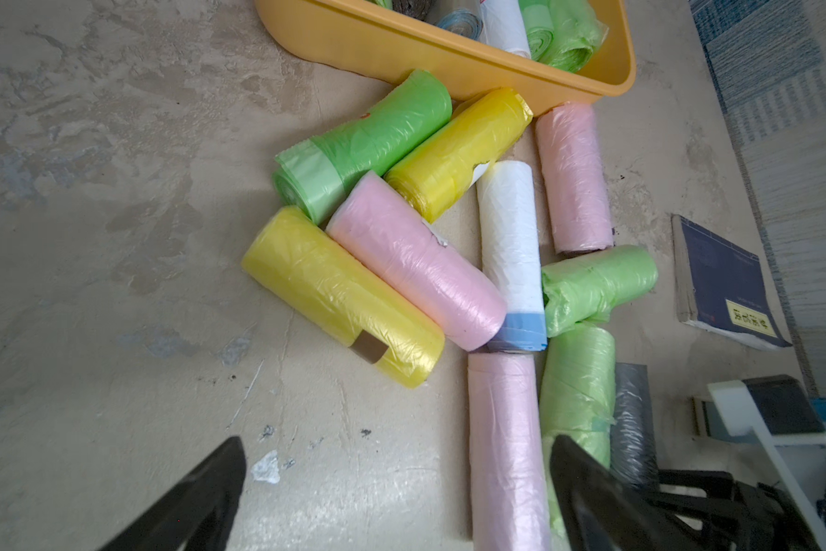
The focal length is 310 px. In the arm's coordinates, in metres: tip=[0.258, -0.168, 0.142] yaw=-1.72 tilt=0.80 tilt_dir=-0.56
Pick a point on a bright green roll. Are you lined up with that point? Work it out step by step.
Bright green roll: at (592, 282)
Going straight down, the gripper lands at: (328, 398)
Offset right in the image ≈ 0.202 m
Offset up in the image ≈ 0.079 m
Image right, in the arm's axes = (cos(yaw), sin(yaw)) = (cos(-1.72), sin(-1.72)) = (-0.149, -0.989)
Image up, in the arm's axes = (-sin(yaw), cos(yaw)) = (0.989, -0.149)
Move = offset right × image right + offset up × image up = 0.202 × (-0.149, -0.989) + 0.079 × (0.989, -0.149) = (0.048, -0.212) m
Target = tip + move = (0.258, -0.168) + (0.048, -0.212) = (0.306, -0.380) m
Length of the move = √(0.048² + (-0.212)²) = 0.217 m
Lined up (within 0.02 m)? 0.217 ≥ 0.02, so no
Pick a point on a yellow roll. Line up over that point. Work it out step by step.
Yellow roll: at (294, 261)
Going straight down, the gripper lands at: (328, 398)
Offset right in the image ≈ -0.030 m
Offset up in the image ≈ 0.073 m
Image right, in the arm's axes = (cos(yaw), sin(yaw)) = (cos(-1.72), sin(-1.72)) = (-0.149, -0.989)
Image up, in the arm's axes = (-sin(yaw), cos(yaw)) = (0.989, -0.149)
Move = offset right × image right + offset up × image up = -0.030 × (-0.149, -0.989) + 0.073 × (0.989, -0.149) = (0.077, 0.019) m
Target = tip + move = (0.258, -0.168) + (0.077, 0.019) = (0.335, -0.149) m
Length of the move = √(0.077² + 0.019²) = 0.079 m
Lined up before moving (within 0.02 m)? 0.079 ≥ 0.02, so no
